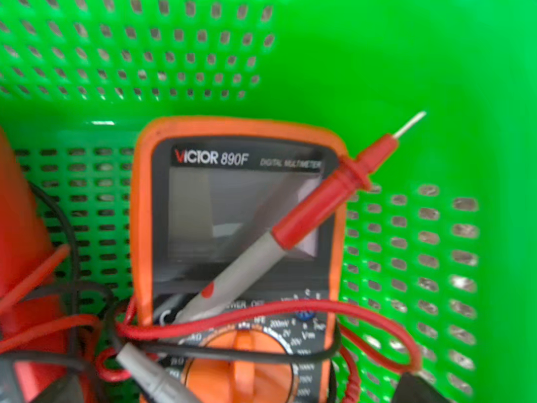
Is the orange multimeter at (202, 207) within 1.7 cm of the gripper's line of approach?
no
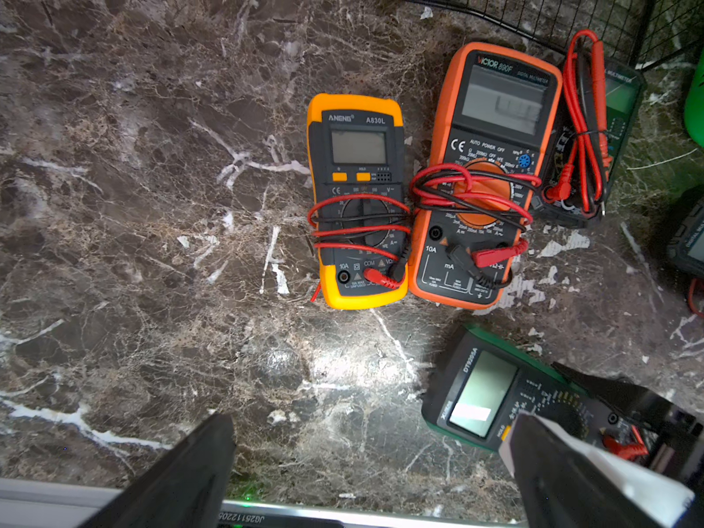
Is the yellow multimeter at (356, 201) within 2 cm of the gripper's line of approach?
no
